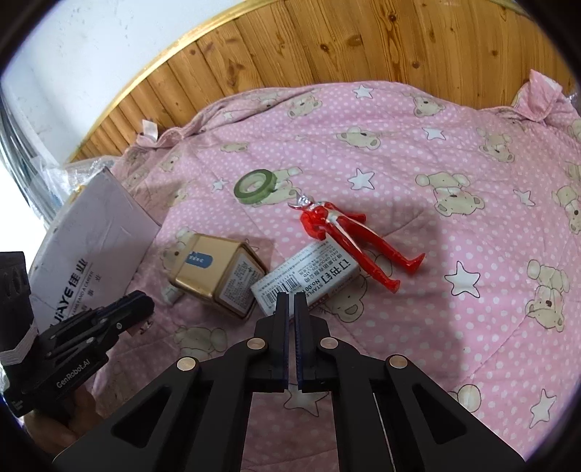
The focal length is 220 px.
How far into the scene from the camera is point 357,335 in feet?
0.414

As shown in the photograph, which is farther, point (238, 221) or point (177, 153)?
point (177, 153)

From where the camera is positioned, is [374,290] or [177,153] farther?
[177,153]

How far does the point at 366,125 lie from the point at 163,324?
12.57 inches

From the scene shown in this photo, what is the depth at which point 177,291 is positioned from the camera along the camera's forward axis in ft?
0.619

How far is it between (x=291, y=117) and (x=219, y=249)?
0.243 meters

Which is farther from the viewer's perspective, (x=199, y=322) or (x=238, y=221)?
(x=238, y=221)

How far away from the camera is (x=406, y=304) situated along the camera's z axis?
12.6cm

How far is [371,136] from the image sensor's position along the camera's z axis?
0.229 meters

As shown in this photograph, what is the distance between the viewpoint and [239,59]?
0.954 ft

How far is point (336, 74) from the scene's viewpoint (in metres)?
0.277

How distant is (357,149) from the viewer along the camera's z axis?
0.225 m

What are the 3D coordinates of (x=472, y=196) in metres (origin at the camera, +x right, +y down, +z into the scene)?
(0.164, -0.039, 0.146)

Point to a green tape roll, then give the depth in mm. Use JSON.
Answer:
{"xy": [254, 185], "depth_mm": 242}

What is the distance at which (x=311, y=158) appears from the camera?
0.242 m

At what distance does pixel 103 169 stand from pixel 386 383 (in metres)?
0.310

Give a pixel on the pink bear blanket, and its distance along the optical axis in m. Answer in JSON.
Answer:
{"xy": [454, 182], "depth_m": 0.161}

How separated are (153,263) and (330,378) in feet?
0.821

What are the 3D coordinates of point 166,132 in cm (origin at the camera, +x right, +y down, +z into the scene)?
(-29.1, -25.9, 43.4)
